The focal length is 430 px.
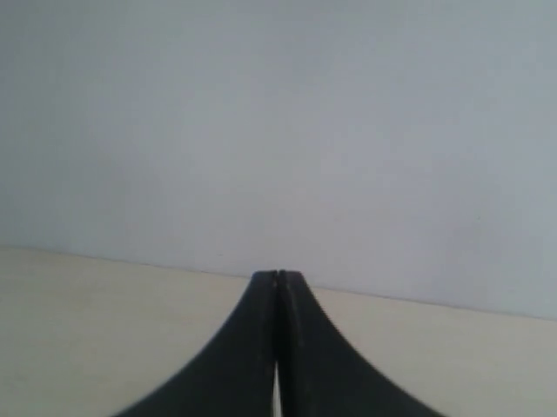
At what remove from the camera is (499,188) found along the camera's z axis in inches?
23.48

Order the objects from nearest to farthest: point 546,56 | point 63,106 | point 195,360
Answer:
point 195,360, point 546,56, point 63,106

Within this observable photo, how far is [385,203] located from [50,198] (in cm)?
50.7

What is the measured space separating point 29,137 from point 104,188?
0.128m

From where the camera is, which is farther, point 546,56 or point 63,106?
point 63,106

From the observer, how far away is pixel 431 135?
0.580m

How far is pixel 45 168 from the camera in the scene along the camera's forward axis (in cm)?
65.0

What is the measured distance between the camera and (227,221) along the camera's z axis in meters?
0.656

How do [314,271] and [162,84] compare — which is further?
[314,271]

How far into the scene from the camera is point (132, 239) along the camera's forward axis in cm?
68.0

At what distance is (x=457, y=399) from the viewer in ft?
1.560

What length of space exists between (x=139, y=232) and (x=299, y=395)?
649 mm

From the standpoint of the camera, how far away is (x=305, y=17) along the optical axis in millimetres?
546

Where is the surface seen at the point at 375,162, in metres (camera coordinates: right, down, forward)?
(0.138, -0.038, 0.601)

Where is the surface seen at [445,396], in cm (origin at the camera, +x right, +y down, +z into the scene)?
(18.5, 22.8, 47.6)

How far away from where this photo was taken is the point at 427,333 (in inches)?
23.72

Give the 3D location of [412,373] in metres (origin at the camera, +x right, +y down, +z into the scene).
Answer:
(0.160, 0.217, 0.507)

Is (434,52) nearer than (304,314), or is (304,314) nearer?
(304,314)

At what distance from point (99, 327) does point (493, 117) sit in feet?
1.829

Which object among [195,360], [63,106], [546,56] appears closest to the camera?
[195,360]

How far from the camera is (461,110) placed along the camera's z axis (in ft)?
1.855

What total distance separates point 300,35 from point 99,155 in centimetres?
33.8

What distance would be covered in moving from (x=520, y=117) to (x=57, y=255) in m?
0.698
